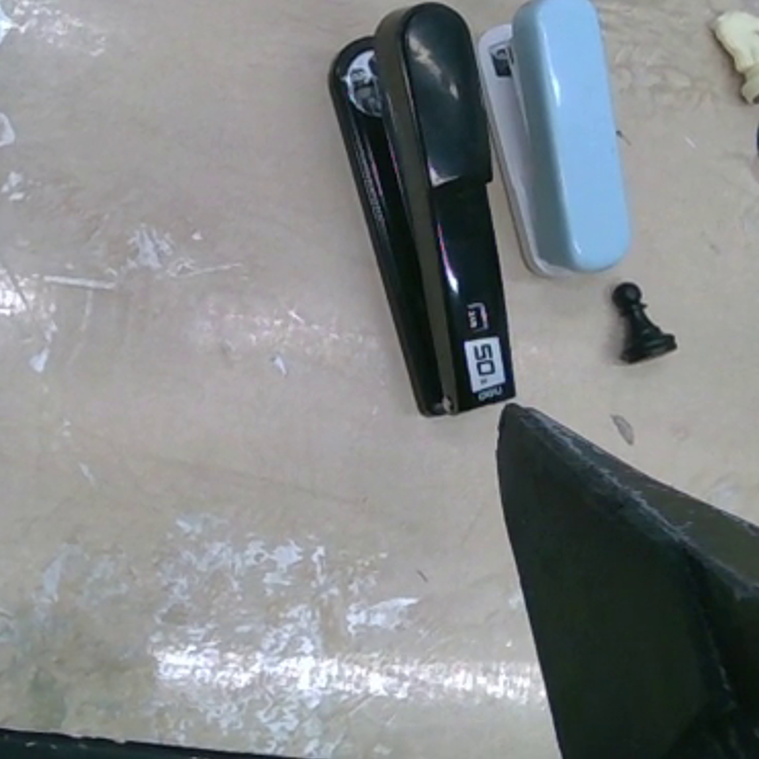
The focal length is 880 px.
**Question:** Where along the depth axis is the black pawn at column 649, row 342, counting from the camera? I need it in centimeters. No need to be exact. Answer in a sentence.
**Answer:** It's about 35cm away.

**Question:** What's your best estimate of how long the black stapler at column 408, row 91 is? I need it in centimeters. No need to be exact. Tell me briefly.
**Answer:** 14cm end to end.

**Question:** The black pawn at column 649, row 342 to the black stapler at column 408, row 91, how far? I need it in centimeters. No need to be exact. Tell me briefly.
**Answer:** ~15cm

